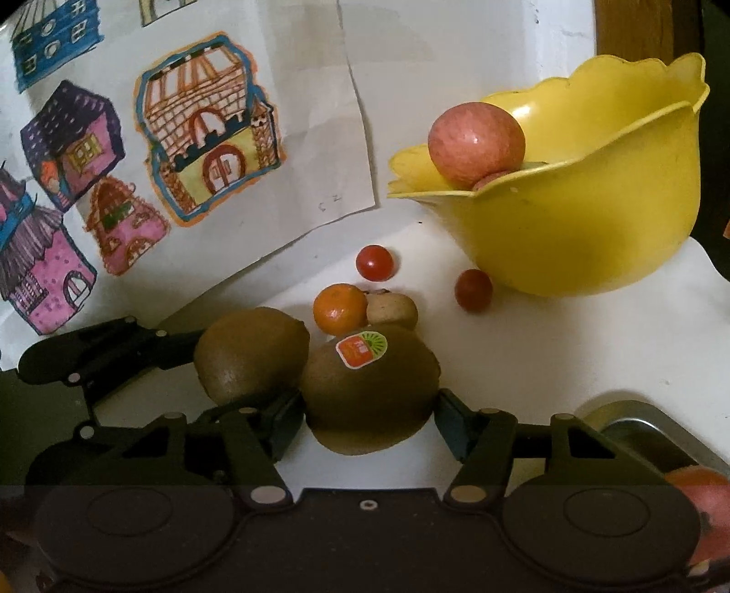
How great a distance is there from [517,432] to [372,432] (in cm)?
5.2

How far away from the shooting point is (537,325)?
0.610 ft

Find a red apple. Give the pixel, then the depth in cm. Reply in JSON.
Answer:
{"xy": [477, 137], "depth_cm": 17.9}

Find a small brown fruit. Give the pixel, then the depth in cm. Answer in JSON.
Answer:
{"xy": [393, 310], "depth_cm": 18.8}

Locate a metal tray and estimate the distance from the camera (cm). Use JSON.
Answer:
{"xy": [639, 429], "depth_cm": 12.1}

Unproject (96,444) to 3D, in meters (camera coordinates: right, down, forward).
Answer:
(-0.107, 0.051, 0.095)

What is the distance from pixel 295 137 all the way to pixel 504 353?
178 millimetres

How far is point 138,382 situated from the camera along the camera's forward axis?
0.693 ft

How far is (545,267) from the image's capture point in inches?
5.46

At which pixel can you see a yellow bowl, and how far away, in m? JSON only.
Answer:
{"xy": [593, 228], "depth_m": 0.109}

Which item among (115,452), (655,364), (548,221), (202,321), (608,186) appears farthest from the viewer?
(202,321)

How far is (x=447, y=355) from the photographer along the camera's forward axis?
186 mm

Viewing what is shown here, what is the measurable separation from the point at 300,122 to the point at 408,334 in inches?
5.79

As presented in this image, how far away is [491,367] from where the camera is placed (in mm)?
175

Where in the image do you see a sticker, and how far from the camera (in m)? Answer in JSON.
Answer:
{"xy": [362, 350], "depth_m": 0.123}

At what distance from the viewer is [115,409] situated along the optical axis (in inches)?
7.78

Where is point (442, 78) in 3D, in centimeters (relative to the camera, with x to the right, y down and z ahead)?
(5.6, -18.1, 21.2)

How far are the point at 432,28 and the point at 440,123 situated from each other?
0.09m

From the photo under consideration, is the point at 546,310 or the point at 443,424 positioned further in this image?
the point at 546,310

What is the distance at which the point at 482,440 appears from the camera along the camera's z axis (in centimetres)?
7.8

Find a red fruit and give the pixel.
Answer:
(703, 497)

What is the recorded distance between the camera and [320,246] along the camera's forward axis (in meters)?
0.25

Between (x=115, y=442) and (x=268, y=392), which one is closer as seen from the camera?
(x=115, y=442)
